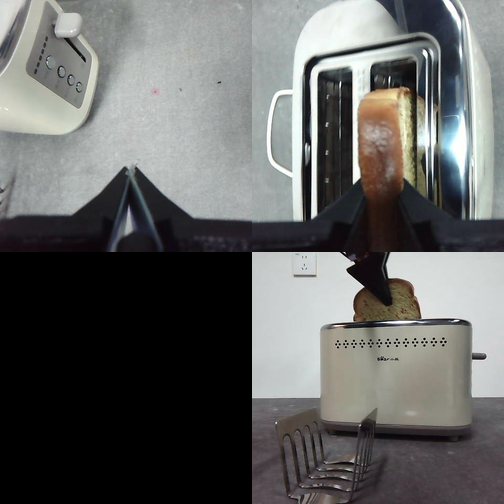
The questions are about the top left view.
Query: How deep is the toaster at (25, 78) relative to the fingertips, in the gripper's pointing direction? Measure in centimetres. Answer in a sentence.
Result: Along the gripper's pointing direction, the toaster at (25, 78) lies ahead of the fingertips by 11.1 cm.
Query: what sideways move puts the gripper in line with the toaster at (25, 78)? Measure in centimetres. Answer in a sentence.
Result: The left/right gap between the gripper fingers and the toaster at (25, 78) measures 10.3 cm left.
